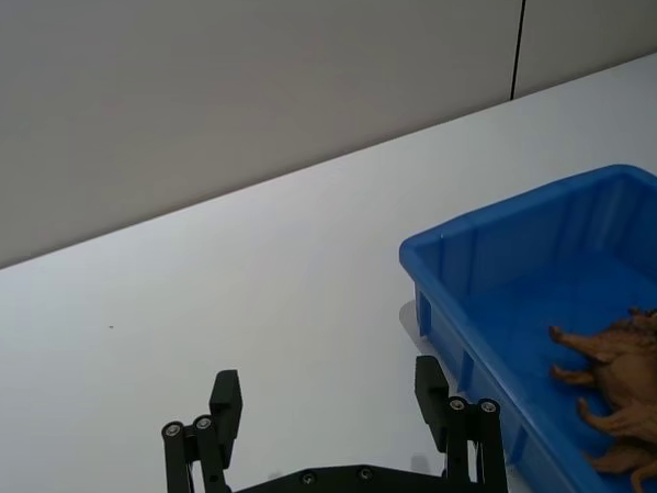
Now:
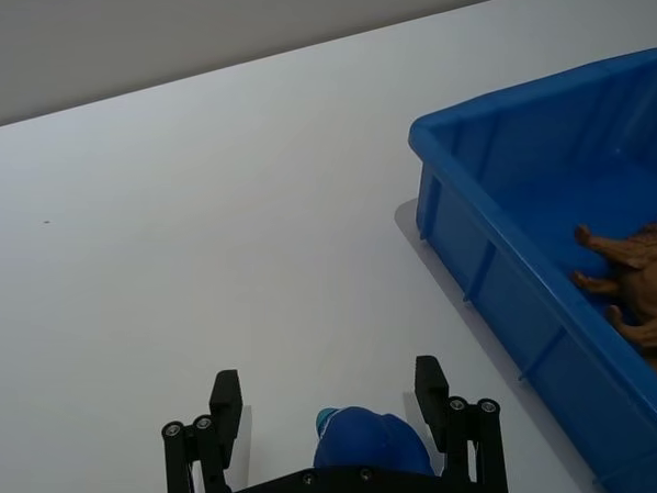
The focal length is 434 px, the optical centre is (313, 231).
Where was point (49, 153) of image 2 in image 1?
[113, 265]
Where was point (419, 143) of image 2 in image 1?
[406, 262]
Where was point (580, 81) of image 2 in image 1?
[544, 200]
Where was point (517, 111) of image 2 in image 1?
[491, 228]
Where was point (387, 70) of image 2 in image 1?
[394, 180]
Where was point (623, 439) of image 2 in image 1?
out of view
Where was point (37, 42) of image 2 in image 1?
[107, 177]
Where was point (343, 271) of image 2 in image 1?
[355, 367]
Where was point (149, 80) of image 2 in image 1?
[193, 198]
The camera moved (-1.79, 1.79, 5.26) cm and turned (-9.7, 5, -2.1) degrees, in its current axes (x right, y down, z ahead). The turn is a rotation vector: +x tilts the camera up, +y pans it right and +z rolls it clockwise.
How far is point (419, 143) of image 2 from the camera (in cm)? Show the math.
In image 1: (406, 262)
Lens distortion: small
With the camera's turn undone = (406, 262) rotated by (9.7, -5, 2.1) degrees = (367, 191)
Parallax in x = 367 - 419 = -52 px
Pixels from centre = 367 - 313 = 54 px
Depth = (focal length * move right - pixels from centre * move ahead) / parallax = (434 * (-1.79) - 54 * 5.26) / (-52) = (-776.86 - 284.04) / (-52) = -1060.9 / (-52) = 20.4 cm
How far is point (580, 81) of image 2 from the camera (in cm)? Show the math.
In image 1: (544, 200)
Lens distortion: small
With the camera's turn undone = (544, 200) rotated by (9.7, -5, 2.1) degrees = (505, 135)
Parallax in x = 505 - 580 = -75 px
Pixels from centre = 505 - 313 = 192 px
Depth = (focal length * move right - pixels from centre * move ahead) / parallax = (434 * (-1.79) - 192 * 5.26) / (-75) = (-776.86 - 1009.92) / (-75) = -1786.78 / (-75) = 23.8 cm
